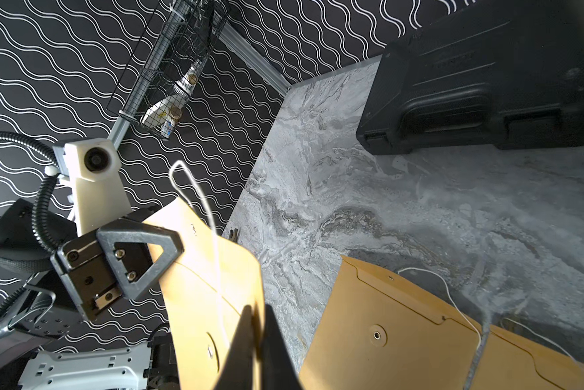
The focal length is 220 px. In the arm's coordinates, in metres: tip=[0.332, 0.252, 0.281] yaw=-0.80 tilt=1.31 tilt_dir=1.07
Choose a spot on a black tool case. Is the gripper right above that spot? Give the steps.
Black tool case: at (485, 78)
Where the gripper would land: (453, 367)
Offset right in the picture ≈ 0.166 m
Offset up in the picture ≈ 0.236 m
Picture right, in the arm's axes = (cos(yaw), sin(yaw)) = (cos(-0.80), sin(-0.80)) = (0.697, -0.717)
Picture up, in the arm's axes = (-sin(yaw), cos(yaw)) = (0.717, 0.697)
Move = offset right · picture right + offset up · picture up = 0.166 · (0.697, -0.717) + 0.236 · (0.717, 0.697) = (0.285, 0.045) m
Goal = tip + move = (0.332, 0.252) + (0.285, 0.045) = (0.617, 0.297) m
Distance to move = √(0.285² + 0.045²) = 0.289 m
Lined up (within 0.02 m)? 0.289 ≥ 0.02, so no
